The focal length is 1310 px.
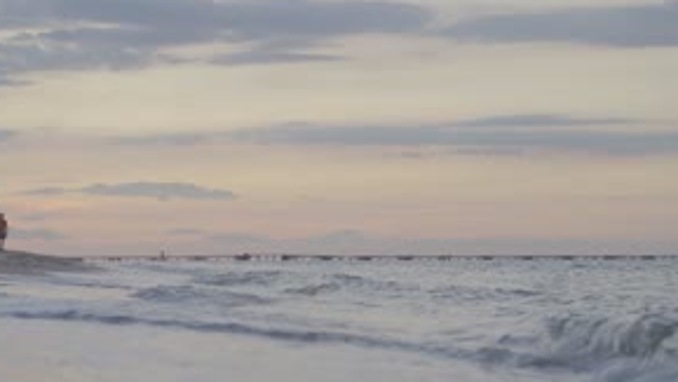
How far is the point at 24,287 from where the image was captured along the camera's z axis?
19.6 meters

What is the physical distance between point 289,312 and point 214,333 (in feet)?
11.5

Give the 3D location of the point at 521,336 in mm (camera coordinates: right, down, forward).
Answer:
(1508, 1207, 10945)

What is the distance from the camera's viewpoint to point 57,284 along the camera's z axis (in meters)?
21.9

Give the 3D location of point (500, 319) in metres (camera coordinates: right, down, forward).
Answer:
(1.65, 1.33, 13.56)

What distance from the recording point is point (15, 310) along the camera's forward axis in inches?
495

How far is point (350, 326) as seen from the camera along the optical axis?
12.0 meters

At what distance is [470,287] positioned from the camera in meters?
24.5

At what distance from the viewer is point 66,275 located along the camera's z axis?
29212 millimetres

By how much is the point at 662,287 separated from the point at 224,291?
8770mm

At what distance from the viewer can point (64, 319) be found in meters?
11.7

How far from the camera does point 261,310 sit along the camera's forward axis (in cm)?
1436

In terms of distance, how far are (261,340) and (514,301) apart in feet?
27.8

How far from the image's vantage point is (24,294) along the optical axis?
16.9 meters

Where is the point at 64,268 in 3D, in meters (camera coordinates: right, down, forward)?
(-7.96, 2.24, 37.44)
